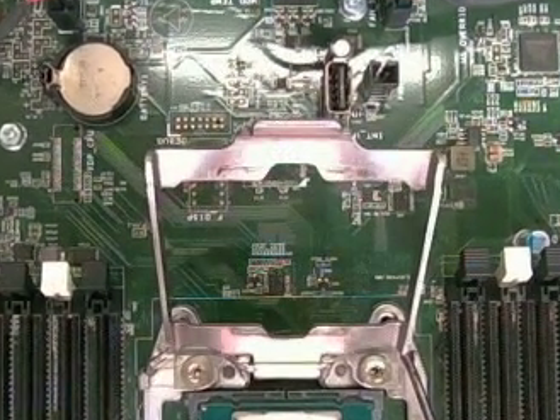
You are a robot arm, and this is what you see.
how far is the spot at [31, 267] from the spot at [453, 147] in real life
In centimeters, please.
11.6 centimeters
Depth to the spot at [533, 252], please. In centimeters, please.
17.5 centimeters
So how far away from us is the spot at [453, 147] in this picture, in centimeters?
18.6 centimeters
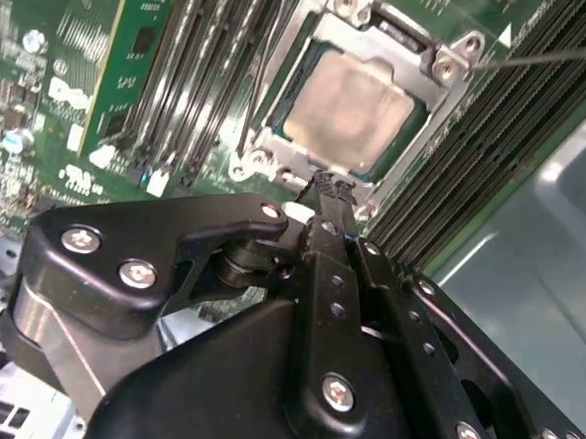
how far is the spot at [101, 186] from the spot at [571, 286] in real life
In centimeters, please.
20.3 centimeters
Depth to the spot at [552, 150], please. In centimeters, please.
17.3 centimeters
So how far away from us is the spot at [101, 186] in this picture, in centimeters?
18.8 centimeters
